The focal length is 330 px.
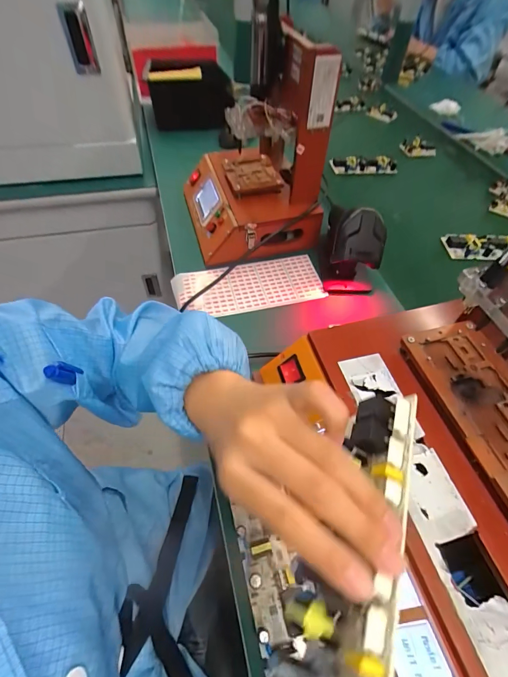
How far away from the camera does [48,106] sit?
825mm

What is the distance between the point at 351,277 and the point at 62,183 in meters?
0.752

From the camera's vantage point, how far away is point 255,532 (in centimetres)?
34.5

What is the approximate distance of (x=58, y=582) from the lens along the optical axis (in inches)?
7.91

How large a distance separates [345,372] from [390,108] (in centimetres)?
113.0

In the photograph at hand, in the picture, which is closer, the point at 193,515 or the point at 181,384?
the point at 181,384

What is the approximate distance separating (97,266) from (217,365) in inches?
35.34

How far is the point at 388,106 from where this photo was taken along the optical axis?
108.5cm

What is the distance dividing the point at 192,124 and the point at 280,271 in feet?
1.902

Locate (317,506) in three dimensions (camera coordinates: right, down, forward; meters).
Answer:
(0.029, 0.077, 0.152)

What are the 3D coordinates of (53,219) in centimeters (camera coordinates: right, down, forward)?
(-53.4, -31.7, 88.4)

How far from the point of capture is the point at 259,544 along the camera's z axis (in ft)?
1.043

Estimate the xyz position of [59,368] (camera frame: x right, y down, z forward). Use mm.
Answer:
(-143, 22, 243)

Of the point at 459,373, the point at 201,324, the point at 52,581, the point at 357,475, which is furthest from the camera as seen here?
the point at 459,373

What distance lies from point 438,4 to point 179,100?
1.458m

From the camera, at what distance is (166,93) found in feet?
2.497

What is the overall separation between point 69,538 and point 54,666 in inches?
2.50

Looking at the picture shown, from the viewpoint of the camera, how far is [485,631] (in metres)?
0.237

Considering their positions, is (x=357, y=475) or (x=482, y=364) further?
(x=482, y=364)

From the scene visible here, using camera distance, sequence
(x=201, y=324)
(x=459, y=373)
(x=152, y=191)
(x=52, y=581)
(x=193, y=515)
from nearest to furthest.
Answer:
(x=52, y=581), (x=201, y=324), (x=459, y=373), (x=193, y=515), (x=152, y=191)

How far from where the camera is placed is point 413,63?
1385 mm

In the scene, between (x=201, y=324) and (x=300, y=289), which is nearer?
(x=201, y=324)

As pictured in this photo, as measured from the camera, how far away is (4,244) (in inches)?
35.00
